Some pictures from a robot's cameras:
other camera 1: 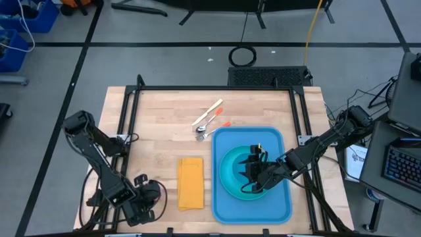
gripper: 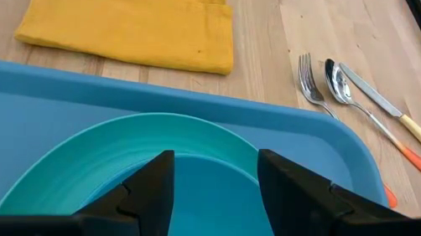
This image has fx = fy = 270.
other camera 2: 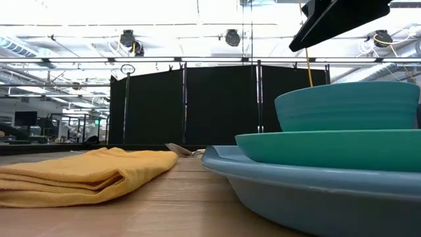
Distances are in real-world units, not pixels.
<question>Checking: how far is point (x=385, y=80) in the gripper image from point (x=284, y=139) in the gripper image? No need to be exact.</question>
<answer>about 227 millimeters</answer>
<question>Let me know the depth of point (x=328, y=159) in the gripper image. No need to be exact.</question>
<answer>about 322 millimeters</answer>
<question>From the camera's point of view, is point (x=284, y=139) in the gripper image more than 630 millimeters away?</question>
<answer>no</answer>
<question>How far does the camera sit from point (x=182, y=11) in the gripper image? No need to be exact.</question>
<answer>about 337 millimeters</answer>
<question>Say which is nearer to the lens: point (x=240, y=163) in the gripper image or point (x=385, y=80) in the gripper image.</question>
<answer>point (x=240, y=163) in the gripper image</answer>
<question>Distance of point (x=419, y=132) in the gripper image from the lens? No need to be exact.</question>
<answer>about 386 millimeters</answer>
